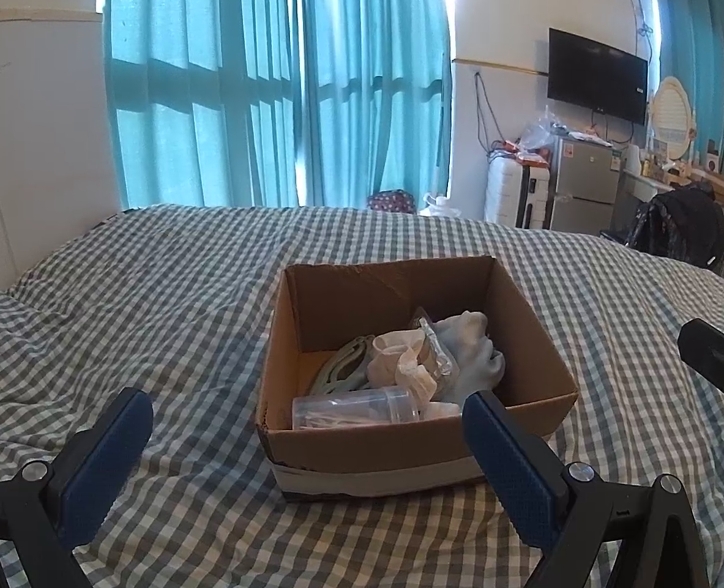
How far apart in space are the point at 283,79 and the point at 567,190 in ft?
5.087

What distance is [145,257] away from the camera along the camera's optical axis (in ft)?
1.766

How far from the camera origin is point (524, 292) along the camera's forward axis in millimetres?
486

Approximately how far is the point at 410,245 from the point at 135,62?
867mm

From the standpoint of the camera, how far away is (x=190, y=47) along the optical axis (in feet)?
2.971

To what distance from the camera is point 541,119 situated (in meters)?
1.763

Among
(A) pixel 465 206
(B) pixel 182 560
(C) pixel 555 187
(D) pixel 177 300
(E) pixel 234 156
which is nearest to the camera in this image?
(B) pixel 182 560

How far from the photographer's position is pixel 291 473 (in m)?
0.227

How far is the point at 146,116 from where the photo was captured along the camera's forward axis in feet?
2.729

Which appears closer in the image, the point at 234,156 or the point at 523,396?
the point at 523,396

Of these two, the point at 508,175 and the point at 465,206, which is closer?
the point at 508,175

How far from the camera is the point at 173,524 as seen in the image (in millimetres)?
209

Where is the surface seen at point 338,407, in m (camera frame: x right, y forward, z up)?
(-0.016, 0.260, -0.081)

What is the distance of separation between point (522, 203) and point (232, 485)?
1823 mm

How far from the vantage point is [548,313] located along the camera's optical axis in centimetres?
44.4

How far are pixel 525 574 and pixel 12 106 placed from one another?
0.884m

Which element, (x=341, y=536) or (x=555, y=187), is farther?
(x=555, y=187)

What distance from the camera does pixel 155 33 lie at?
0.755 meters

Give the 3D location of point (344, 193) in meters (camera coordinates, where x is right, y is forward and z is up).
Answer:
(-0.100, 2.229, 0.606)

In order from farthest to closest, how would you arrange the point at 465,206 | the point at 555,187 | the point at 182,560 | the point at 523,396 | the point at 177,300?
the point at 465,206 → the point at 555,187 → the point at 177,300 → the point at 523,396 → the point at 182,560

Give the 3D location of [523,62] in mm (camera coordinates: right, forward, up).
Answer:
(965, 1699, 1275)

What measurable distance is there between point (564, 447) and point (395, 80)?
214.2 centimetres

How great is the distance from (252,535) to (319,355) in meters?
0.204
